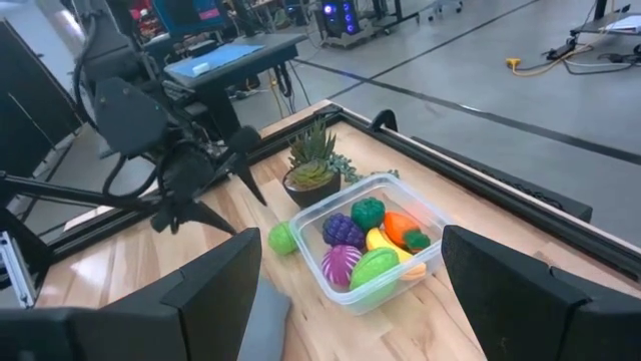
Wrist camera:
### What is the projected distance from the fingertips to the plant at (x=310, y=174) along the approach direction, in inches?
15.8

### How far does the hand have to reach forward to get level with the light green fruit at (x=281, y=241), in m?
0.329

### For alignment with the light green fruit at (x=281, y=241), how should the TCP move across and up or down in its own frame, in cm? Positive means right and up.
-7.1, -19.8

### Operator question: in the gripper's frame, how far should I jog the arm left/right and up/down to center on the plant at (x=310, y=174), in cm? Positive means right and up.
-2.9, -11.8

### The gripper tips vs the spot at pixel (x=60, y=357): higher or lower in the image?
higher

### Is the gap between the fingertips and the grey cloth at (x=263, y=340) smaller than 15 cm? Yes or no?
no

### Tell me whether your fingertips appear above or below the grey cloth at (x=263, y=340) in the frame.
above

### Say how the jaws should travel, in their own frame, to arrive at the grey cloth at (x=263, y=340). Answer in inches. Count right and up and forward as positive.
-3.0, -9.3, 7.1

